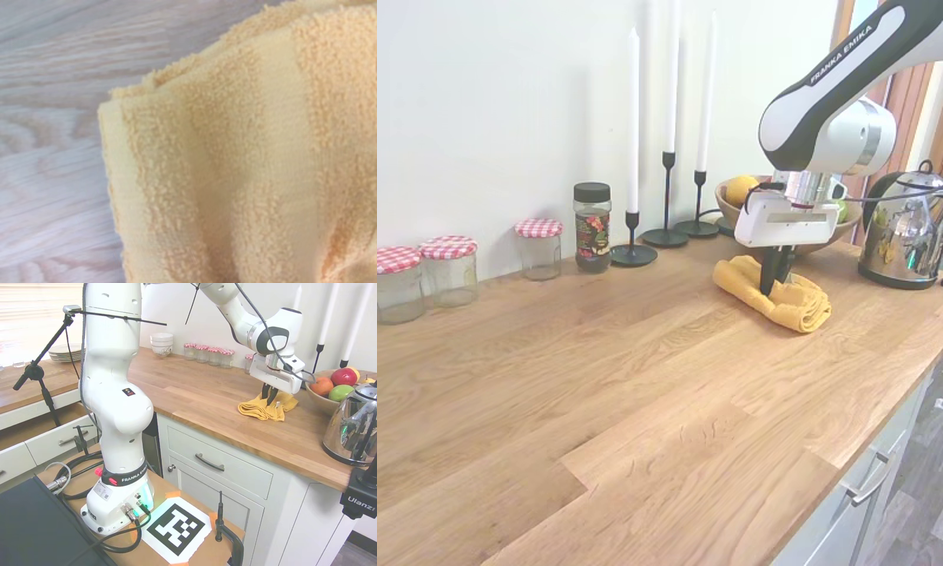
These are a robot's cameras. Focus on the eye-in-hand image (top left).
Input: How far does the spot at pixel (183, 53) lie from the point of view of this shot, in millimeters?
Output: 164 millimeters
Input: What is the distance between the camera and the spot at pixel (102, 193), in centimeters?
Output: 16.7 centimeters
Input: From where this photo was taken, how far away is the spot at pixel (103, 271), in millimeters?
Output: 166 millimeters
